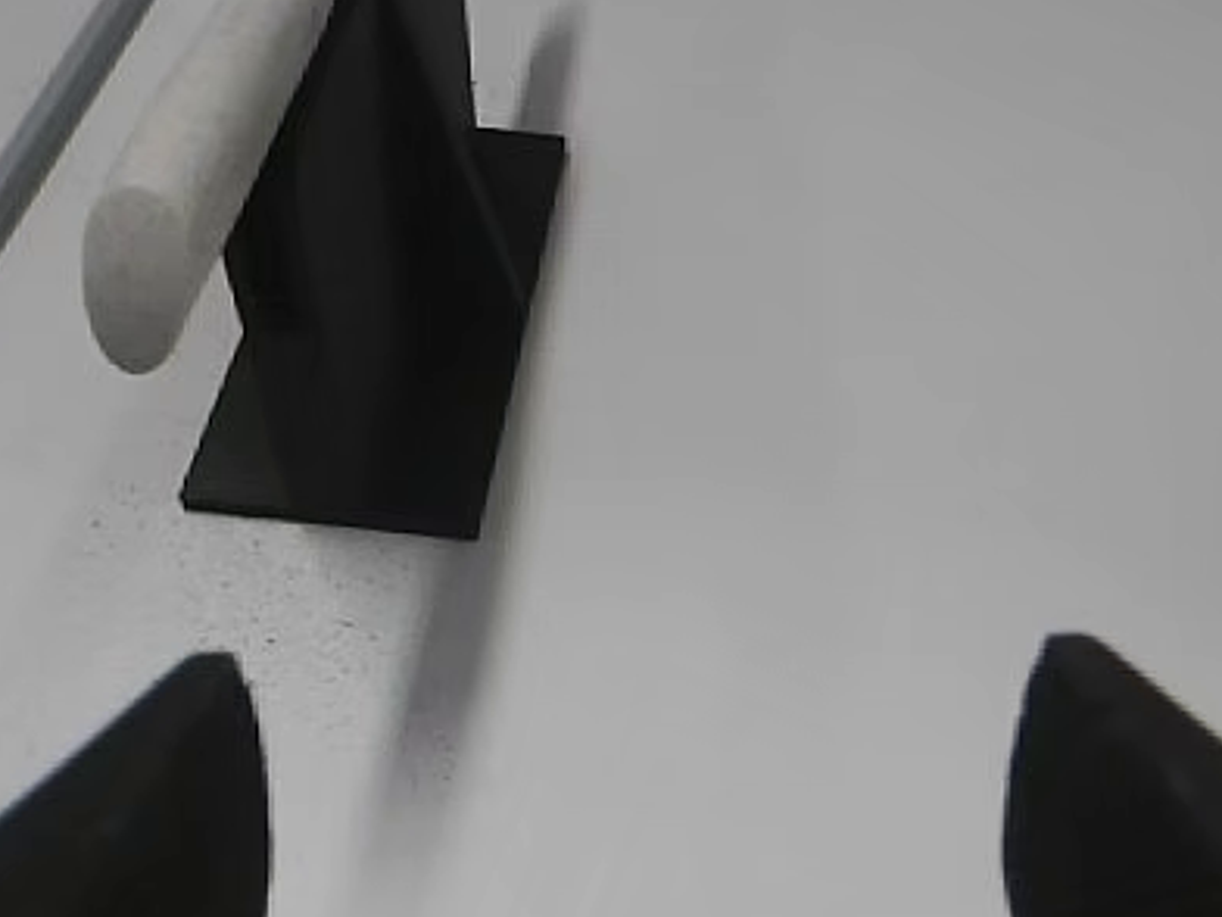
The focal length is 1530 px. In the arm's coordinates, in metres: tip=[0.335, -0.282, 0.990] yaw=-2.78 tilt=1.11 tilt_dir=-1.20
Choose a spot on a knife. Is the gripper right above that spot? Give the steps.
Knife: at (226, 98)
Going straight down, the gripper lands: below the image
Gap right in the image ≈ -0.074 m
Gap up in the image ≈ 0.169 m
Image right, in the arm's axes = (cos(yaw), sin(yaw)) = (cos(-2.78), sin(-2.78)) = (-0.935, -0.354)
Image up, in the arm's axes = (-sin(yaw), cos(yaw)) = (0.354, -0.935)
Move = gap right × image right + gap up × image up = -0.074 × (-0.935, -0.354) + 0.169 × (0.354, -0.935) = (0.129, -0.132) m
Target = tip + move = (0.335, -0.282) + (0.129, -0.132) = (0.464, -0.414) m
Length of the move = √(0.129² + (-0.132)²) = 0.185 m
Lined up (within 0.02 m)? 0.185 ≥ 0.02, so no
